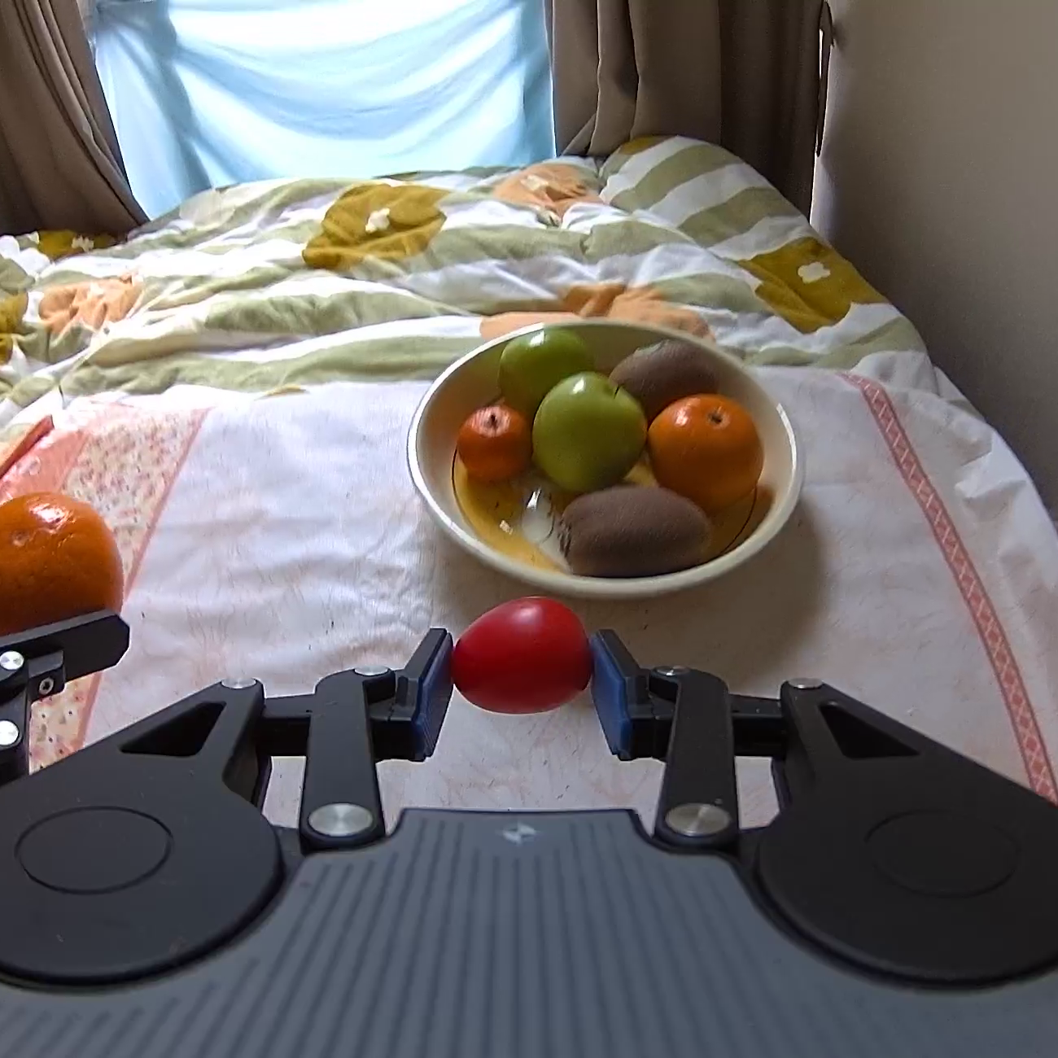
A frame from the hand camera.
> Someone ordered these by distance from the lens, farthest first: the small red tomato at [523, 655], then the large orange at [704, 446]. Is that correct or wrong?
Wrong.
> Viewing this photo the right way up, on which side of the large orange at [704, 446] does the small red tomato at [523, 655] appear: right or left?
Left.
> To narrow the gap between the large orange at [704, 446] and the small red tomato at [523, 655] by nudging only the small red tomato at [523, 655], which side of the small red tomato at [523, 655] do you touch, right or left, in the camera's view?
Left.
